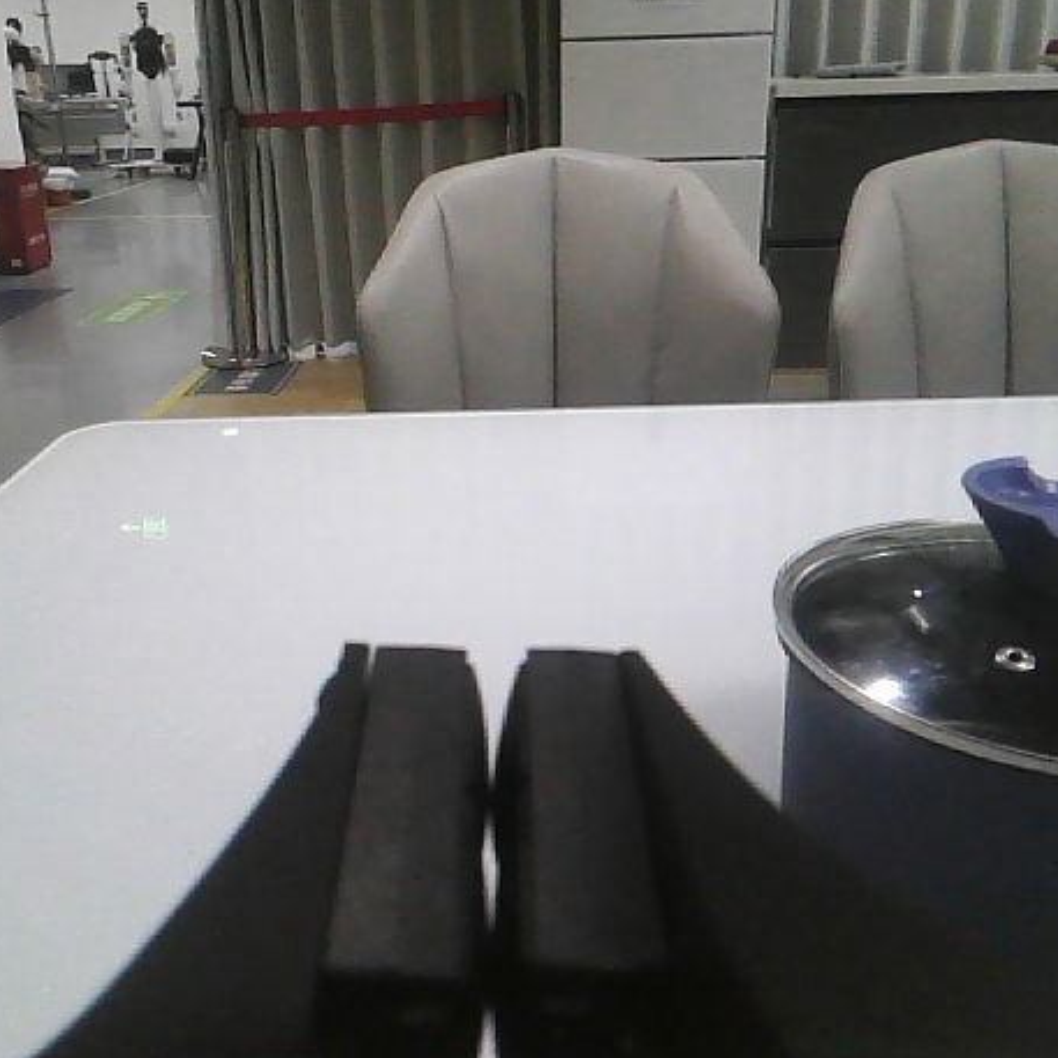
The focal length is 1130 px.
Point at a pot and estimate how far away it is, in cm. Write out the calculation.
Position in the image: (1015, 695)
Opposite edges: (1009, 459), (1009, 948)
Size in pixels = 948 - 459 = 489 px
Actual size ≈ 14.9 cm
Distance = focal length × actual size / size in pixels = 1130 × 14.9 / 489 = 34.4 cm
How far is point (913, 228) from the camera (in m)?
1.30
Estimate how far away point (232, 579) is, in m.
0.63
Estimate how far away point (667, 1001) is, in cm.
7.6
